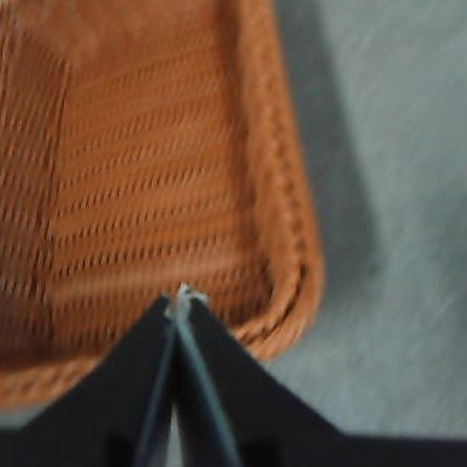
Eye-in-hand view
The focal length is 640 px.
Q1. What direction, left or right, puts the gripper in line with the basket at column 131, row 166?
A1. left

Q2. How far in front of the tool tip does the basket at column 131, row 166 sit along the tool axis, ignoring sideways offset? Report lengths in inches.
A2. 9.7 inches

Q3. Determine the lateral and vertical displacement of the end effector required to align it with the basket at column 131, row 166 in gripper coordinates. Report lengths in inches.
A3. 1.2 inches to the left and 2.2 inches down

